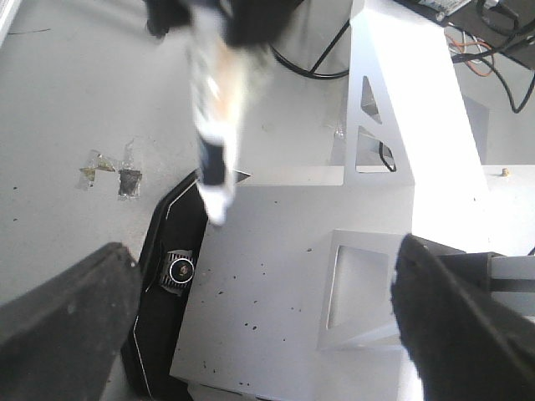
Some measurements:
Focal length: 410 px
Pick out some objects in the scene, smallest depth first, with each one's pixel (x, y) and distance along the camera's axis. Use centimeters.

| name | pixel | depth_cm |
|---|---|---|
| black tape piece | [213, 168] | 15.9 |
| black tape piece | [129, 185] | 100.8 |

